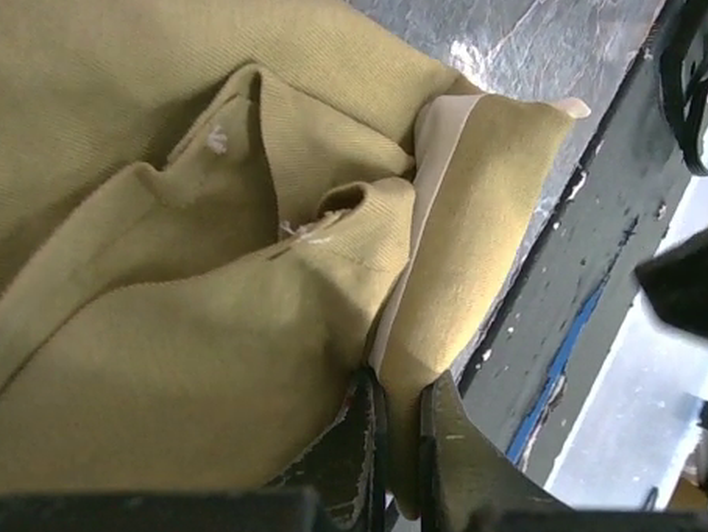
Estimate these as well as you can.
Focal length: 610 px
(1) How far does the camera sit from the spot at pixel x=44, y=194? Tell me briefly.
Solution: Its depth is about 86 millimetres.
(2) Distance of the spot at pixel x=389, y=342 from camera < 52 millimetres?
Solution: no
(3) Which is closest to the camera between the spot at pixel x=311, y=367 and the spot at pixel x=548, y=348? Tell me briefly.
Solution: The spot at pixel x=311, y=367 is nearer.
